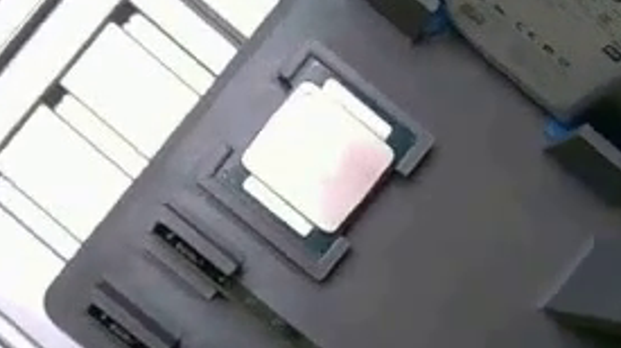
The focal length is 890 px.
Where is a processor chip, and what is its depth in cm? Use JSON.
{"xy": [321, 157], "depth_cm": 30.6}
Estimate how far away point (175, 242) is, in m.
0.301
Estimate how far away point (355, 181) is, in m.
0.306
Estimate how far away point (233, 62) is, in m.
0.321
